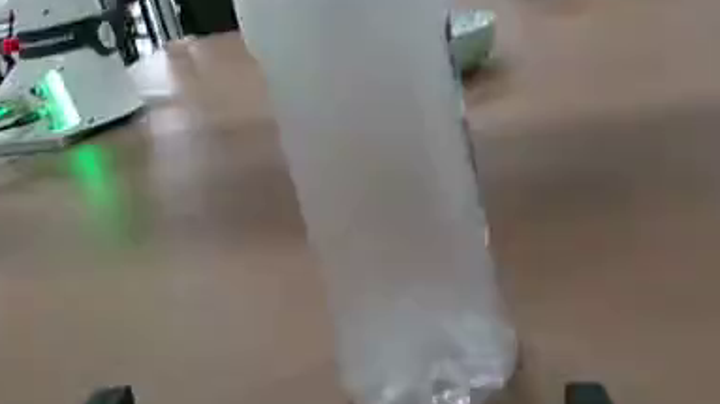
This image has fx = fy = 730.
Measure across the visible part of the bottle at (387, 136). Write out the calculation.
Physical size ≈ 7.5 cm
Endpoints: (287, 161), (463, 119)
Size in the image = sqrt((463 - 287)^2 + (161 - 119)^2) = 181 px
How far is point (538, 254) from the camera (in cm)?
43.8
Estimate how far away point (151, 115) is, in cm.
103.9
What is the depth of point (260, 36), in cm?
27.8
